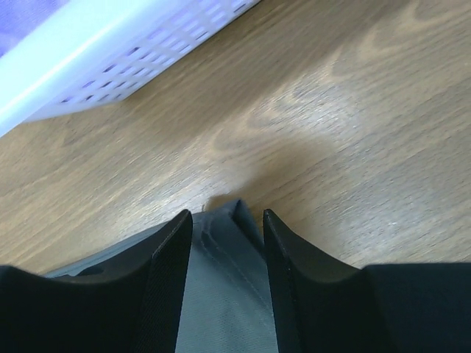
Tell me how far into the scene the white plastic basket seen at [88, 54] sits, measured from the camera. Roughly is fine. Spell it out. Six centimetres
